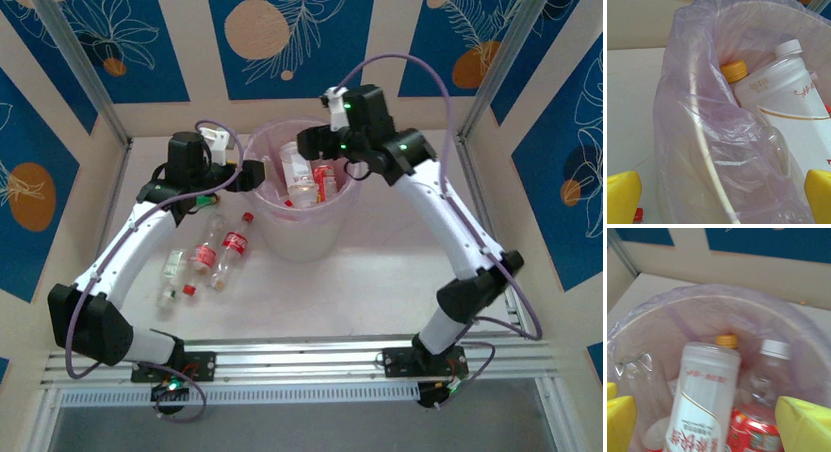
distance the white-labelled bottle at (704, 391) to the crumpled red label at (753, 435) (m) = 0.065
nearest to cam (point (723, 273)|the crumpled red label at (753, 435)) = crumpled red label at (753, 435)
greater camera distance (the white-labelled bottle at (704, 391), point (767, 255)) = point (767, 255)
range to point (632, 399) (m) = 0.087
